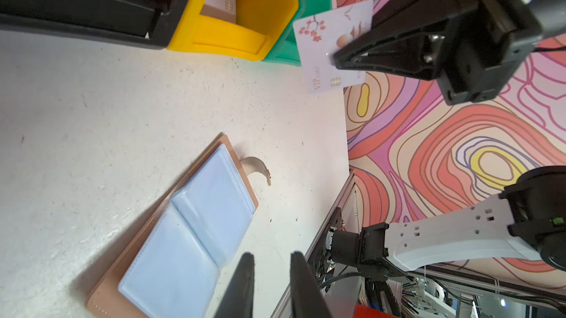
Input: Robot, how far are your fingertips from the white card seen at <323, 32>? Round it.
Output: 0.16m
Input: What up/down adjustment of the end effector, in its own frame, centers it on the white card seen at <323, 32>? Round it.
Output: up 0.07m
